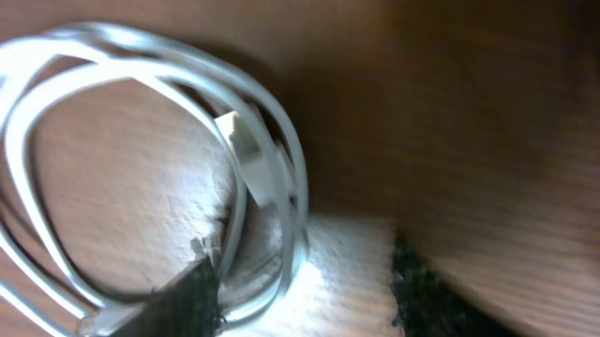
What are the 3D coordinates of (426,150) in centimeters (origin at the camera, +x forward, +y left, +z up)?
(8.5, -3.6, 0.5)

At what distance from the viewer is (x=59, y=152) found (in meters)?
0.094

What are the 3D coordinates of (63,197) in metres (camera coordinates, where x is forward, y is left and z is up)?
(0.099, 0.077, -0.010)

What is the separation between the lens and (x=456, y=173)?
8.7cm

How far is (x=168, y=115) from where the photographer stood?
88mm

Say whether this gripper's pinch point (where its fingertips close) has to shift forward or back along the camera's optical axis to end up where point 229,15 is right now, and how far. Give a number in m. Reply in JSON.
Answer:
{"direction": "back", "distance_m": 0.017}

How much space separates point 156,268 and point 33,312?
0.057 metres

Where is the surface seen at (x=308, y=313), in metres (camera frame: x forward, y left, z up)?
(0.106, -0.004, -0.051)

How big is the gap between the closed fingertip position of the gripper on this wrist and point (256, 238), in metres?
0.018

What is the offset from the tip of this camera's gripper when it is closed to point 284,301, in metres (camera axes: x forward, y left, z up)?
(0.011, 0.004, -0.012)

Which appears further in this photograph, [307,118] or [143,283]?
[143,283]

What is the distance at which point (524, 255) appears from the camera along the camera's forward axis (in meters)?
0.094

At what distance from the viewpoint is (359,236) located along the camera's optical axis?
96 millimetres

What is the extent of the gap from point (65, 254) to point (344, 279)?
98 millimetres

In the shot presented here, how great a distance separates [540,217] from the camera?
9.0 centimetres

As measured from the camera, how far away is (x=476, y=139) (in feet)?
0.274

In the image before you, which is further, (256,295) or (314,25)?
(256,295)

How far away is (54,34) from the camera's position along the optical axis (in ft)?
0.269

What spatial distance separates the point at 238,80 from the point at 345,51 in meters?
0.029

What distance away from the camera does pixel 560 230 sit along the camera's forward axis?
3.57 inches

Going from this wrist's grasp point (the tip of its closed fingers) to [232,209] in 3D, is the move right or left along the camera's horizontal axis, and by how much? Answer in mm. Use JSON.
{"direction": "left", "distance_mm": 20}

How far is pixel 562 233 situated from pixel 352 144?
0.070 meters

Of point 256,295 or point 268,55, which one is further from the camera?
point 256,295

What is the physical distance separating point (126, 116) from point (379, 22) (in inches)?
2.95

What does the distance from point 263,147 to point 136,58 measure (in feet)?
0.136
